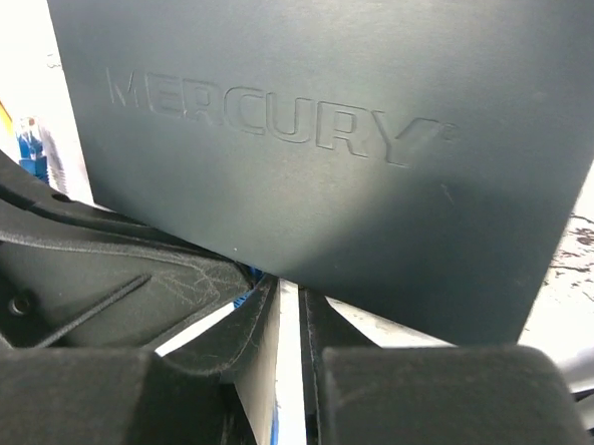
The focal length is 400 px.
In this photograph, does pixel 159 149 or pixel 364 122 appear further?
pixel 159 149

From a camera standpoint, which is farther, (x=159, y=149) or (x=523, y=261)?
(x=159, y=149)

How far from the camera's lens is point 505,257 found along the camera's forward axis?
3.30 inches

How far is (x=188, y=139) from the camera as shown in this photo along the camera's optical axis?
11.7 cm

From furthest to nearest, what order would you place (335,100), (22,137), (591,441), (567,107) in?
(22,137)
(335,100)
(567,107)
(591,441)

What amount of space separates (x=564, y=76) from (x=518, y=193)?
22 mm

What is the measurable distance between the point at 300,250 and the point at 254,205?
0.019 m

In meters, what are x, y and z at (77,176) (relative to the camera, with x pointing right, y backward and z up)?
(-0.117, -0.211, 0.024)

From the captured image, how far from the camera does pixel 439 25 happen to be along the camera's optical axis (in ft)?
0.233

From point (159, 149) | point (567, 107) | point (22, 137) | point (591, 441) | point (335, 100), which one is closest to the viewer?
point (591, 441)

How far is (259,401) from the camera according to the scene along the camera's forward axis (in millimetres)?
104

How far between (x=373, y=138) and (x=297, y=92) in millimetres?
21

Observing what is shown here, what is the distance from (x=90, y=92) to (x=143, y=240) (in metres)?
0.052

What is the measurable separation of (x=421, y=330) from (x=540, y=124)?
0.058 meters

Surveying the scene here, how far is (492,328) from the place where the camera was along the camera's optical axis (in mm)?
92

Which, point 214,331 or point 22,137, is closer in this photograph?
point 214,331

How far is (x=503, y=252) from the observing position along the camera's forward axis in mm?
84

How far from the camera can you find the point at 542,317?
110 mm

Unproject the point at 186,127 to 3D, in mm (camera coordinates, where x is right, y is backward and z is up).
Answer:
(-32, -116, 28)

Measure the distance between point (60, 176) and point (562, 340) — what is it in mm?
243

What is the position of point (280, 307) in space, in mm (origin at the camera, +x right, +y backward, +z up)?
(-7, -166, -36)

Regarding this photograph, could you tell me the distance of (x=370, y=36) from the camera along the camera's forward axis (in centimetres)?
7.8

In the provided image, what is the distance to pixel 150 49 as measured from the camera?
0.111 meters
